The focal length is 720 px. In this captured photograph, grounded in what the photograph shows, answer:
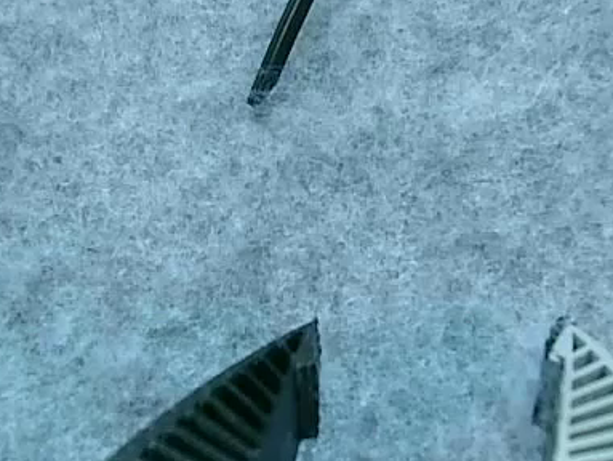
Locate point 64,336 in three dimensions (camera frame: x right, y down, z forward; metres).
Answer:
(-0.051, 0.022, 0.155)

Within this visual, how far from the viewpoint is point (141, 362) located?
150 mm

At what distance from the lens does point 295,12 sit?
153mm

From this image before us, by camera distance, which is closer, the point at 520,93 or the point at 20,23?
the point at 520,93

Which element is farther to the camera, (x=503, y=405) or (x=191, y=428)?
(x=503, y=405)

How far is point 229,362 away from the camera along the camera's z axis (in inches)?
5.72

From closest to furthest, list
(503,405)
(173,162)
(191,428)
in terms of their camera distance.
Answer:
(191,428), (503,405), (173,162)

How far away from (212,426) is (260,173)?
0.07 m

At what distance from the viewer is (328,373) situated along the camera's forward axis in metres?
0.14

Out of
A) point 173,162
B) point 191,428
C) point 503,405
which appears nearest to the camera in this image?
point 191,428

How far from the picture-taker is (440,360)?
0.14 m

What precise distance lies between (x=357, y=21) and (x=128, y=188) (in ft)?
0.20

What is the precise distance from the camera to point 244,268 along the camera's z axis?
14.9 centimetres

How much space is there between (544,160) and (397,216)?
30 millimetres

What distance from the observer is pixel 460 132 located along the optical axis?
143 millimetres

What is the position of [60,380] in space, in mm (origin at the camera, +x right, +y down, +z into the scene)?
(-51, 31, 153)

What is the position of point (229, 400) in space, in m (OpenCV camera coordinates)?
(-0.011, 0.025, 0.104)

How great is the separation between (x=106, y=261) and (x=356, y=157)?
5.7 cm

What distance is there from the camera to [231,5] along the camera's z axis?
0.16 m

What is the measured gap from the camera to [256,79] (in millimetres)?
154

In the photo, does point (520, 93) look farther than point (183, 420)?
Yes

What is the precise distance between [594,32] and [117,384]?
0.12 metres

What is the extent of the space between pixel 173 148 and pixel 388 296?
56 millimetres
